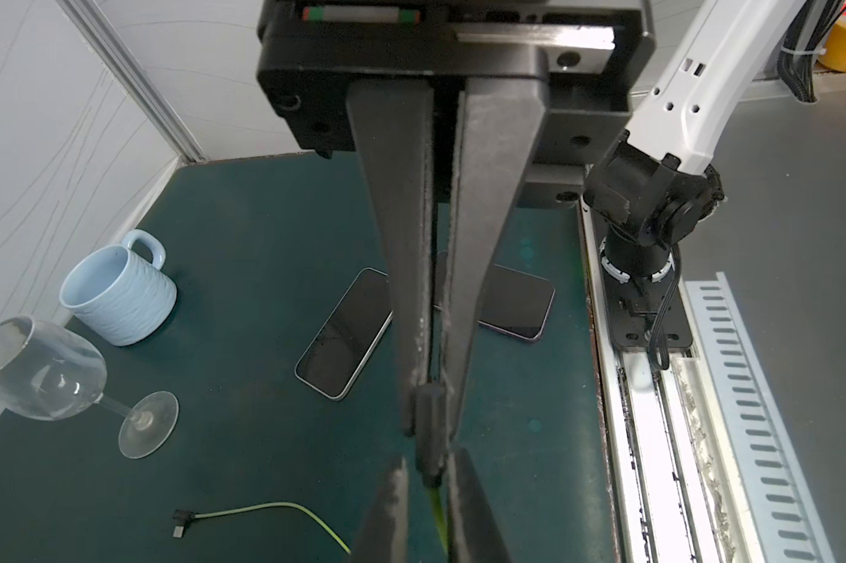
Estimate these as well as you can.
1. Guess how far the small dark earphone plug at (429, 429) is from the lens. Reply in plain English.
Roughly 0.094 m.
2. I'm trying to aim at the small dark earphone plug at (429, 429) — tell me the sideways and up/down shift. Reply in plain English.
Move 0.001 m to the right and 0.010 m up.
